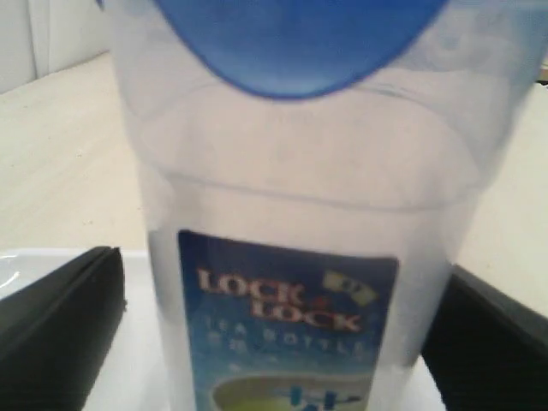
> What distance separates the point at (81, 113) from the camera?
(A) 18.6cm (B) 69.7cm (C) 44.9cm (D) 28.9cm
C
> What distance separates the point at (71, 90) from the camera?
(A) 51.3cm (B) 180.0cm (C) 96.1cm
A
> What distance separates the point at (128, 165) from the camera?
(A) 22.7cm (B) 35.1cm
B
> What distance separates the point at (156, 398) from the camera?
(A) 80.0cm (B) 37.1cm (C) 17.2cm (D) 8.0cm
C
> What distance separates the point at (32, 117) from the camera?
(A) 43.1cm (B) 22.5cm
A
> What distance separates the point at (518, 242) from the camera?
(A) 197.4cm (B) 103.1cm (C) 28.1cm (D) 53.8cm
C
